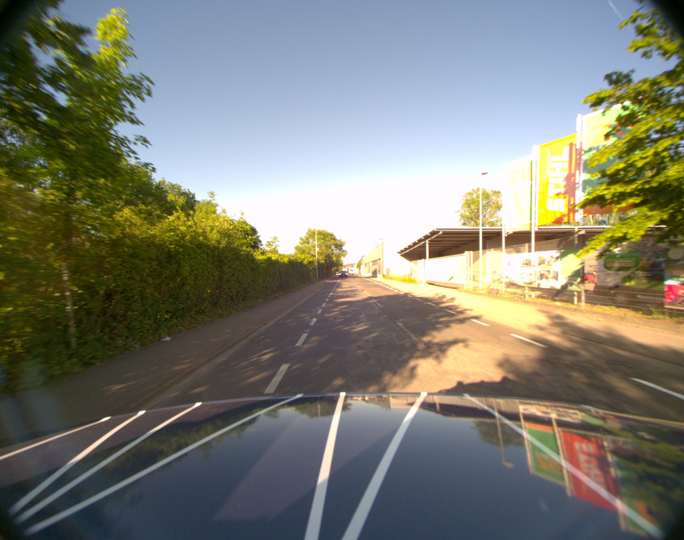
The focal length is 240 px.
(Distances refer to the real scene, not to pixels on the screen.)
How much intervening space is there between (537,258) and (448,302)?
183 inches

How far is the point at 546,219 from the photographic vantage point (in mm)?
10416

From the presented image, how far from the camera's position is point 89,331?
433 cm

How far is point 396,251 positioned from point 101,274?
46678 mm

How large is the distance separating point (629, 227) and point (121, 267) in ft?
37.9

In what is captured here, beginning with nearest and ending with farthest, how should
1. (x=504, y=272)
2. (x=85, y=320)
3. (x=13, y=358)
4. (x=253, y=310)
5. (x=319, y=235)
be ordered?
(x=13, y=358)
(x=85, y=320)
(x=253, y=310)
(x=504, y=272)
(x=319, y=235)

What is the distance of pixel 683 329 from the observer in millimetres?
5858

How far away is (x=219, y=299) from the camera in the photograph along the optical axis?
8505 mm

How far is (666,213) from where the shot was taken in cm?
521

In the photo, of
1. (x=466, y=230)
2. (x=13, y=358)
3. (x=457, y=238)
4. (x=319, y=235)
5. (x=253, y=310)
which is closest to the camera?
(x=13, y=358)

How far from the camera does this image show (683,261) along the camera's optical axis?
5.73m

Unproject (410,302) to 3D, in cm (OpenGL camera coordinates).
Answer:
(370, -163, -1324)

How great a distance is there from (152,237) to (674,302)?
1303 cm

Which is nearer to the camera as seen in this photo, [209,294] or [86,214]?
[86,214]

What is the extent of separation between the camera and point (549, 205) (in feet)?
33.8

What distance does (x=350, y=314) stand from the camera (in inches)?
363

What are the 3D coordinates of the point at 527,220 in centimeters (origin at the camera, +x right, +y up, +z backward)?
(915, 260, -1195)

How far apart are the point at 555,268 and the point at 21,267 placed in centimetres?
1445

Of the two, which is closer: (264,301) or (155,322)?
(155,322)

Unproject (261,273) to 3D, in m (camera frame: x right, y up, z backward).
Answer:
(-4.04, -0.06, -11.80)

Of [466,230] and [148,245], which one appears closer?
[148,245]

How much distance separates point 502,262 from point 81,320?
15.3 meters

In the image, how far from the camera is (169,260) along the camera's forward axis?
5989 millimetres
